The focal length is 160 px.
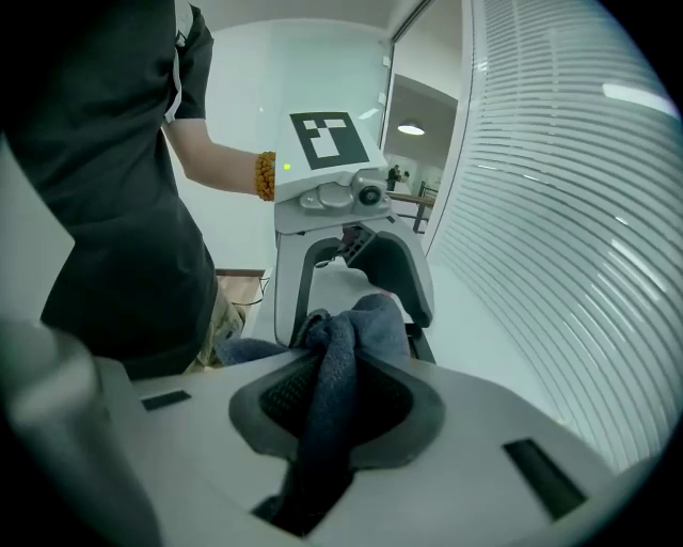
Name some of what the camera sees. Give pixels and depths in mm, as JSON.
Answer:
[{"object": "dark blue cloth", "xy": [342, 342], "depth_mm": 98}]

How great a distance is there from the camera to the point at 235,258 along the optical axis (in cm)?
170.5

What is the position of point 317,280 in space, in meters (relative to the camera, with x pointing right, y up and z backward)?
(-0.033, -0.013, -0.207)

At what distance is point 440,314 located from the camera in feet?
0.573

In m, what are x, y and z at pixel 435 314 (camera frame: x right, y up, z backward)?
(0.112, -0.053, -0.175)

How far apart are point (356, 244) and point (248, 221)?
5.525 feet

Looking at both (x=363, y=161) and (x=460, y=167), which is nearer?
(x=363, y=161)

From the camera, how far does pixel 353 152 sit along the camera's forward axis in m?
0.105

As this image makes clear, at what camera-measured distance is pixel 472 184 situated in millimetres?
356

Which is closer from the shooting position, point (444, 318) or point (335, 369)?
point (335, 369)

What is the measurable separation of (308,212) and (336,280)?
113mm

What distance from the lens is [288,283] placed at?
105mm

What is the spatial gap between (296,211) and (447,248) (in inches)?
20.54

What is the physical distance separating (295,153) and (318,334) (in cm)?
12.2

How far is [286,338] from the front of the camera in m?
0.095

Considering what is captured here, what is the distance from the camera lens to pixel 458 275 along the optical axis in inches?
16.87

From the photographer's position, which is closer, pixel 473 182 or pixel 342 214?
pixel 342 214

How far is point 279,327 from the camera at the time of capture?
96 mm
